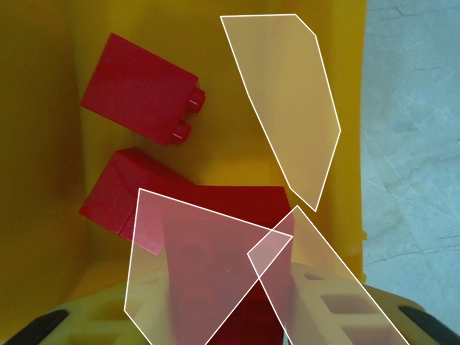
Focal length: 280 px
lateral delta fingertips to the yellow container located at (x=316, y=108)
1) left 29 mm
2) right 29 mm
2) right 29 mm
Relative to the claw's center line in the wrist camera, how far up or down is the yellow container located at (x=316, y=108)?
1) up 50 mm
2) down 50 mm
1) up 50 mm
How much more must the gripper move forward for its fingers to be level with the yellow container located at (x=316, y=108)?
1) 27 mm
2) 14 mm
1) 27 mm
